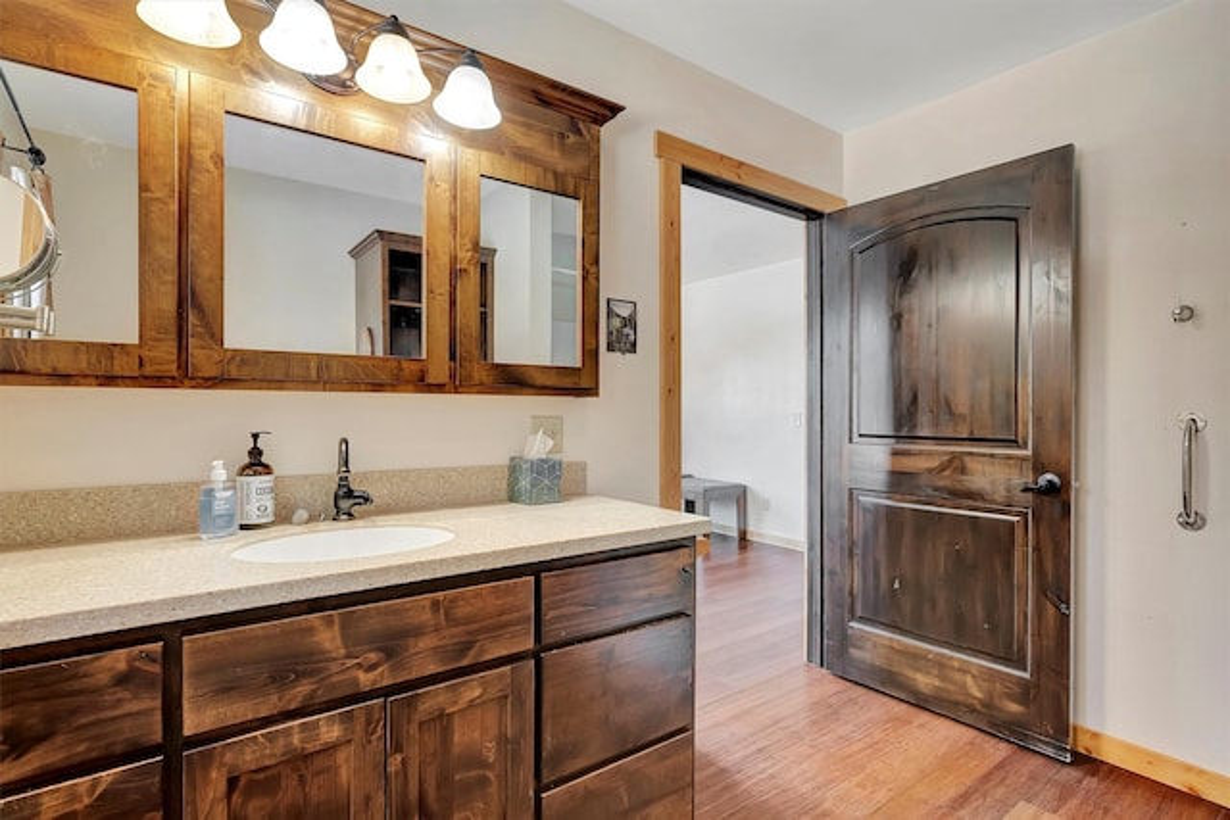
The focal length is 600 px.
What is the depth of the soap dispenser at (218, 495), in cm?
125.2
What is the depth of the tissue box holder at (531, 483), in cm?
170.0
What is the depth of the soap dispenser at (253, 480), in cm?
133.4
